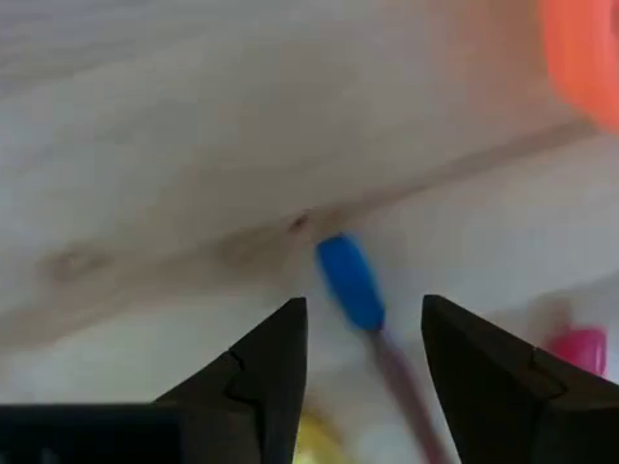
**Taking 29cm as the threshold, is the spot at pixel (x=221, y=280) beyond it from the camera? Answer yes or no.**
No.

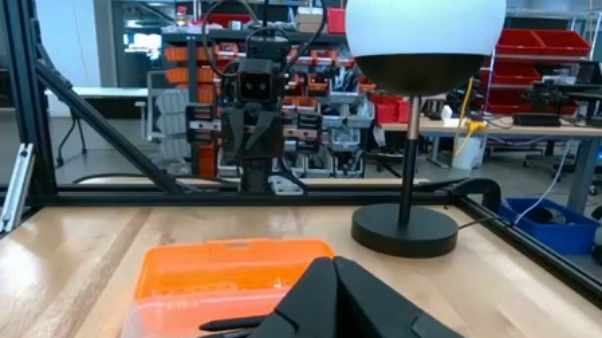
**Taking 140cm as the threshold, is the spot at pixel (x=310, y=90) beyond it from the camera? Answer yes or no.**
Yes.

